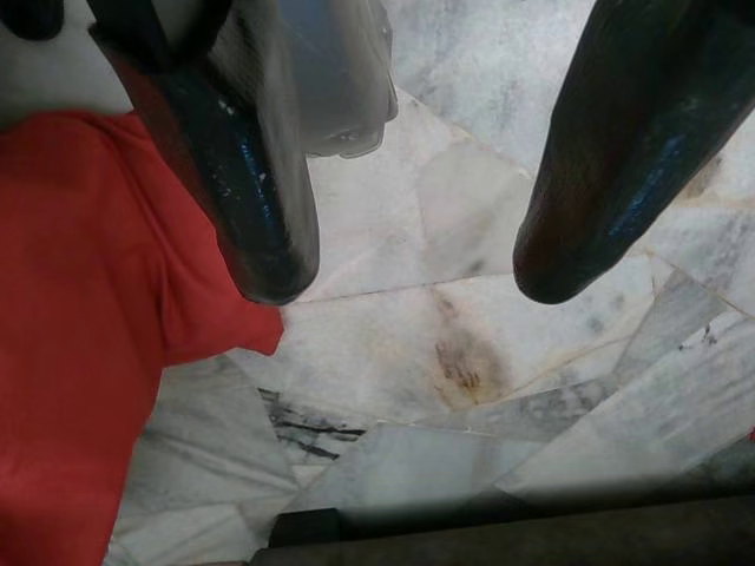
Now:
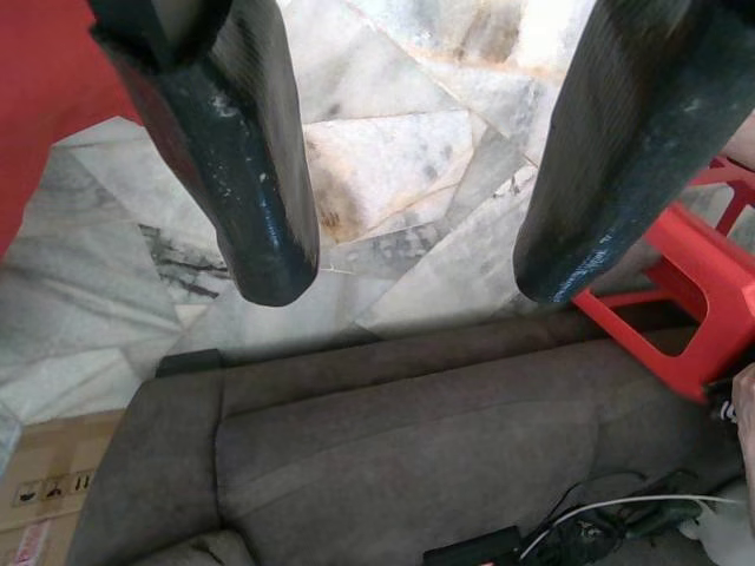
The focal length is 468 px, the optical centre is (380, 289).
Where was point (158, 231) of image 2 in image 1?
[278, 395]
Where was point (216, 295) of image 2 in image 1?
[336, 456]
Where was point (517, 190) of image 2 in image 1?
[712, 340]
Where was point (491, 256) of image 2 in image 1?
[673, 415]
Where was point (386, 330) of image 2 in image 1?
[532, 495]
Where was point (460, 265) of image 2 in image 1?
[631, 426]
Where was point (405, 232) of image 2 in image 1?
[560, 391]
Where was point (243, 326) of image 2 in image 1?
[364, 486]
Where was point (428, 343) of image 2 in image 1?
[593, 531]
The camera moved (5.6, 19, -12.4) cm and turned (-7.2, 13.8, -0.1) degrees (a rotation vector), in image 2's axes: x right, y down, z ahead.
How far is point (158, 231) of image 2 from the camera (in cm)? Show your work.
Match in image 1: (278, 395)
Lens distortion: small
Without the rotation = (278, 395) rotated by (7.2, -13.8, 0.1) degrees = (154, 340)
Disparity in y = 340 - 231 = 109 px
Pixels from centre = 340 - 289 = 51 px
Depth = (focal length * move down - pixels from centre * move ahead) / disparity = (468 * 19 - 51 * (-12.4)) / 109 = (8892 - (-632.4)) / 109 = 9524.4 / 109 = 87.4 cm
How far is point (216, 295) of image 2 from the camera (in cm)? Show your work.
Match in image 1: (336, 456)
Lens distortion: small
Without the rotation = (336, 456) rotated by (7.2, -13.8, 0.1) degrees = (221, 399)
Disparity in y = 399 - 295 = 104 px
Pixels from centre = 399 - 289 = 110 px
Depth = (focal length * move down - pixels from centre * move ahead) / disparity = (468 * 19 - 110 * (-12.4)) / 104 = (8892 - (-1364)) / 104 = 10256 / 104 = 98.6 cm
